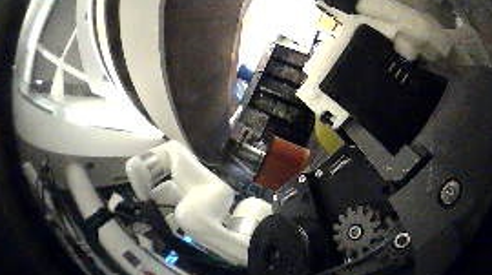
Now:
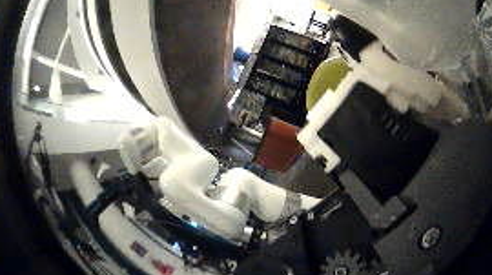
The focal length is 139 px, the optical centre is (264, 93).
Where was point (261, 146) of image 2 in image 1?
[262, 165]
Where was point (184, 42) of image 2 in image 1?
[191, 56]
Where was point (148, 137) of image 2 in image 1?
[159, 162]
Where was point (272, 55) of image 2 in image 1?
[276, 73]
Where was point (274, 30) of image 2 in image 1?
[279, 48]
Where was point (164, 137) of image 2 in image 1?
[177, 164]
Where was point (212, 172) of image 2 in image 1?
[227, 201]
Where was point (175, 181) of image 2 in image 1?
[193, 213]
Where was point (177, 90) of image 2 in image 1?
[180, 103]
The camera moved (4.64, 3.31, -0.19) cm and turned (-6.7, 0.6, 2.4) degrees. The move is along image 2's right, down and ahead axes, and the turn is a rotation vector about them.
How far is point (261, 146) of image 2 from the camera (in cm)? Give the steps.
Same point in image 1: (262, 165)
Lens distortion: too large to triangulate
Depth by eye ≈ 301.0 cm
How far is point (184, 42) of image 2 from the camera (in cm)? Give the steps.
Same point in image 1: (191, 56)
Lens distortion: too large to triangulate
Depth by eye ≈ 182.5 cm
